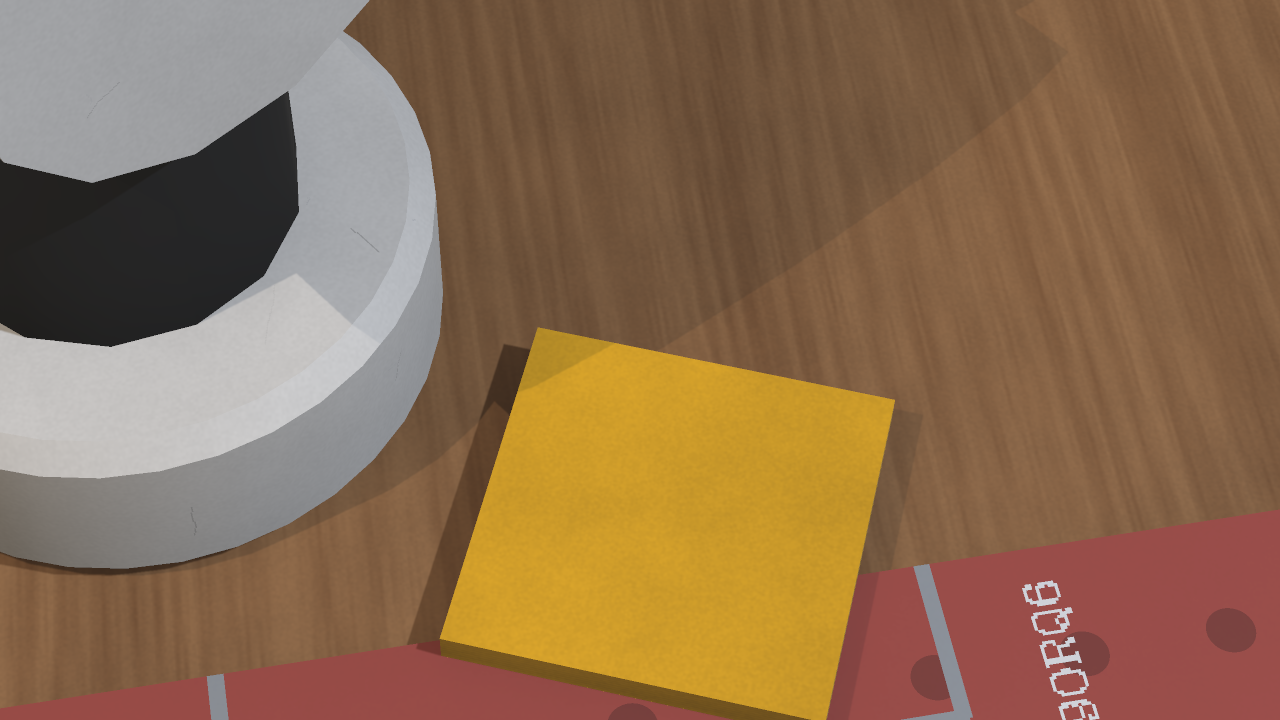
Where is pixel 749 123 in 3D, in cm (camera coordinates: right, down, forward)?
(2.0, -4.3, 47.9)

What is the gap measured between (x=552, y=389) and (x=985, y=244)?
8.4 centimetres

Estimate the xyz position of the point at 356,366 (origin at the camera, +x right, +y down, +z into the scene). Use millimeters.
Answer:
(-44, 1, 409)

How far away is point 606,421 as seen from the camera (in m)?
0.432

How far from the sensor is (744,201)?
46.9cm

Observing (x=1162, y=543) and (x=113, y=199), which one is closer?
(x=113, y=199)

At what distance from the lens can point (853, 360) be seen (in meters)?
0.450

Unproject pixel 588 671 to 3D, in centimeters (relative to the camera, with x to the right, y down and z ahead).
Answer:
(-0.8, 4.8, 40.6)

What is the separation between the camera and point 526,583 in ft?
1.360

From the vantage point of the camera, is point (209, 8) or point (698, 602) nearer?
point (209, 8)

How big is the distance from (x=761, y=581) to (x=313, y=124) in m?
0.104

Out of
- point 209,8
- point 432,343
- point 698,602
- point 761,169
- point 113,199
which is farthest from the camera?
point 761,169

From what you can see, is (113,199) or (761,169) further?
(761,169)

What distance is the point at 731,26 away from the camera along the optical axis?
492mm

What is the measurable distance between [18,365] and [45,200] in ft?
0.122

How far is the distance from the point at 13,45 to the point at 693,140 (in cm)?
18.1

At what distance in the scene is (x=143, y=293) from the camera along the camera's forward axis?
0.398 metres

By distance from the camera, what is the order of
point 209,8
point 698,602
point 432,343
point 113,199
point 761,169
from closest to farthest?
point 209,8
point 113,199
point 698,602
point 432,343
point 761,169

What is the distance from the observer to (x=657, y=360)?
43.9 cm

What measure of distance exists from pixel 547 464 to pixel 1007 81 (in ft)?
0.400

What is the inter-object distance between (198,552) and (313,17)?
0.102 metres

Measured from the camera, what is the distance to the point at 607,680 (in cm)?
40.7

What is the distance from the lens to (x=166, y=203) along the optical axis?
384 mm
